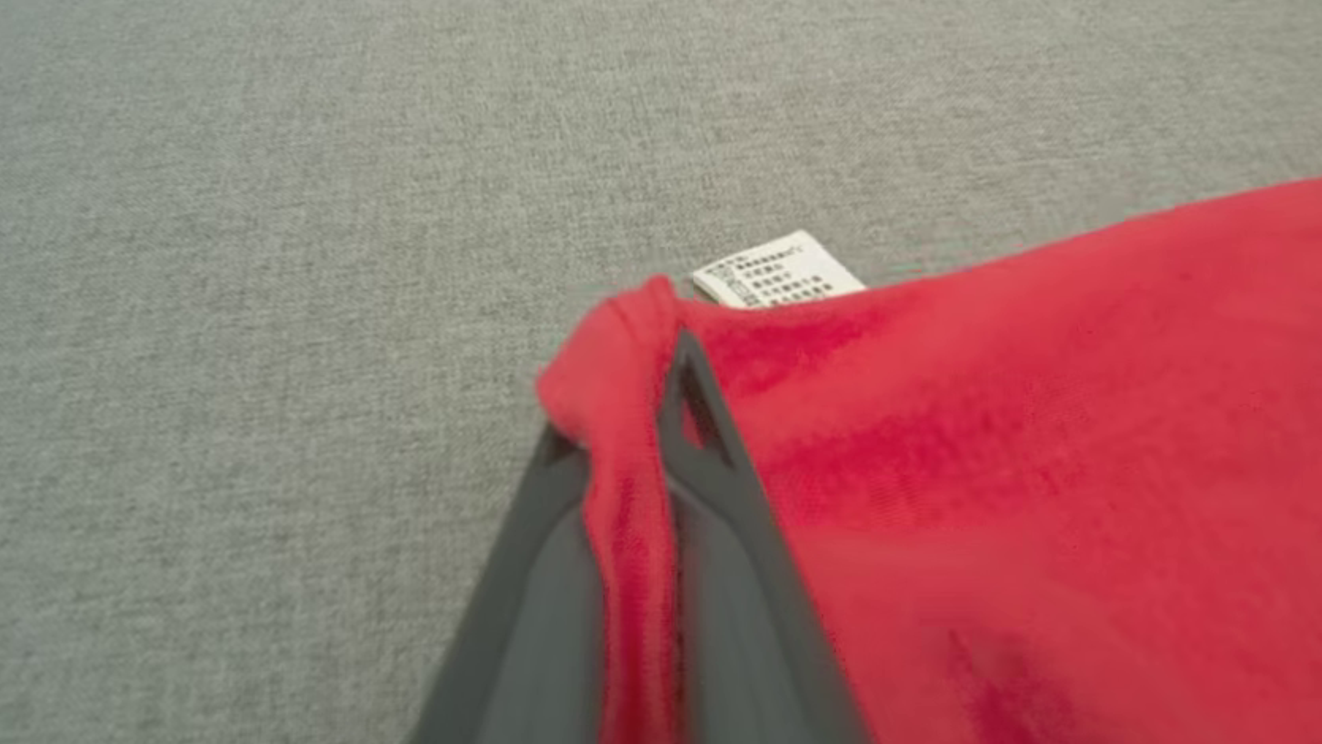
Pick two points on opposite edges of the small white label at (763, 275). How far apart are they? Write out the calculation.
True size ≈ 2.9 cm
Endpoints: (695, 290), (837, 259)
Size in the image = sqrt((837 - 695)^2 + (290 - 259)^2) = 145 px
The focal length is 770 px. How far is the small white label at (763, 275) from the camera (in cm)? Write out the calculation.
Distance from the camera = focal length * true size / size in the image = 770 * 2.9 / 145 = 15.4 cm
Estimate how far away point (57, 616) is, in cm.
11.3
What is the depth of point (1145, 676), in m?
0.099
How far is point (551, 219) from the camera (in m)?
0.158
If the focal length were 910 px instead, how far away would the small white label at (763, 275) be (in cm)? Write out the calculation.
Distance from the camera = focal length * true size / size in the image = 910 * 2.9 / 145 = 18.2 cm
